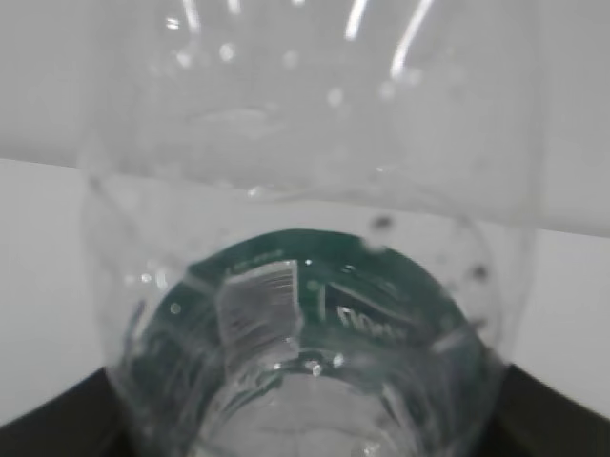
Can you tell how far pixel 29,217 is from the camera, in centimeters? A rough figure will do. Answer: 31
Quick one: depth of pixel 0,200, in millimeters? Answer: 328
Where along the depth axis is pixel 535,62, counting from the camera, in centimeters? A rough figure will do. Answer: 30
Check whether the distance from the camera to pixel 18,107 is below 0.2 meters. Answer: no
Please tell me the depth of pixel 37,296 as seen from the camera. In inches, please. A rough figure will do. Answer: 10
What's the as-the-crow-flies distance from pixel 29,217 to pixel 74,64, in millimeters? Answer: 124
